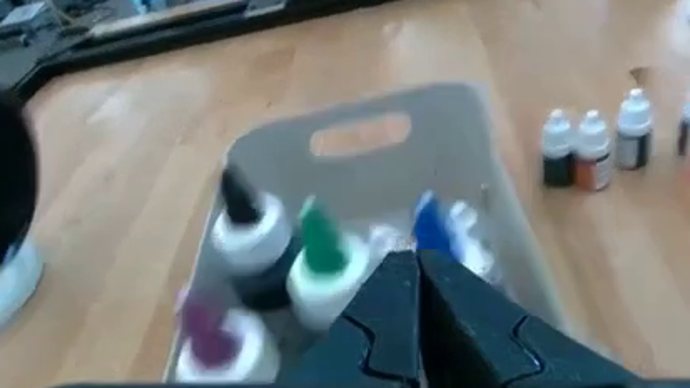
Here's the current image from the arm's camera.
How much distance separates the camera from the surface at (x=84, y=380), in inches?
roughly 11.9 inches
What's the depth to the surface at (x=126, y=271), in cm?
roughly 36.4 centimeters
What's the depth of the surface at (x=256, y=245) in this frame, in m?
roughly 0.204 meters
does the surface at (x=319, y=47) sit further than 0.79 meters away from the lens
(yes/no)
no
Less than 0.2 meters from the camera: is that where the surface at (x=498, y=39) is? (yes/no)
no
